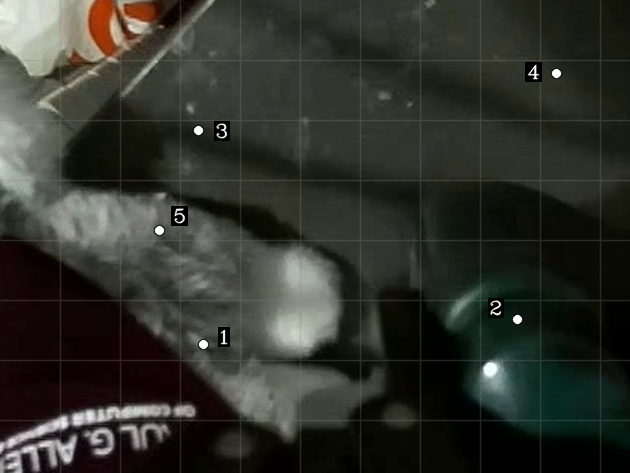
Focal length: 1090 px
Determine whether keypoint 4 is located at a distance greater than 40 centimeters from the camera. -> nope
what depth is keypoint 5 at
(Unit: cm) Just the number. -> 23.6
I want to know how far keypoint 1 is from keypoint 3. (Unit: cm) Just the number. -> 6.4
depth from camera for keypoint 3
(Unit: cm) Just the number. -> 27.4
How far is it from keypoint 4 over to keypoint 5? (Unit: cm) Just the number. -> 10.6
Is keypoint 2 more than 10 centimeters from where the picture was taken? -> yep
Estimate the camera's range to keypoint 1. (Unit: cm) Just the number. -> 23.4
